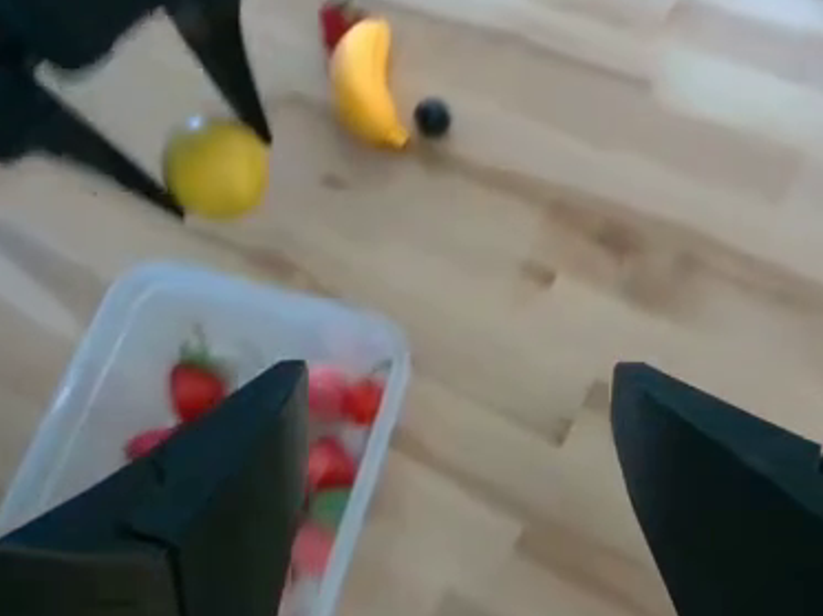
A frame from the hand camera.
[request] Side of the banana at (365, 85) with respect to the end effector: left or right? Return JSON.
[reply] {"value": "left"}
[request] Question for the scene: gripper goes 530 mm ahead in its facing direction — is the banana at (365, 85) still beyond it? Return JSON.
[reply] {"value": false}
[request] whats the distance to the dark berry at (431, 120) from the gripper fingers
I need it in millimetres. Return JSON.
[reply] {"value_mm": 358}
